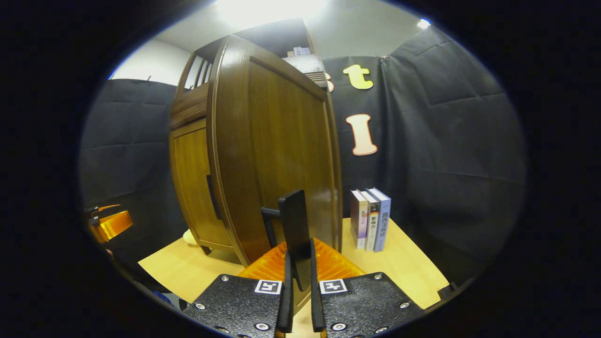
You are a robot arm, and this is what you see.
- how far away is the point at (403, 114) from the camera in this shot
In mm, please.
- 691 millimeters
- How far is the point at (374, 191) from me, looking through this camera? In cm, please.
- 50.3 centimeters
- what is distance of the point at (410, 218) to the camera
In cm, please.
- 69.1 centimeters
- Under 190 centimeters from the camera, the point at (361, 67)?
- yes
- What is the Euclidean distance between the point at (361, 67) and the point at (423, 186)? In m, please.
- 1.049 meters
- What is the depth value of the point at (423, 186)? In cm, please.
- 61.1 centimeters
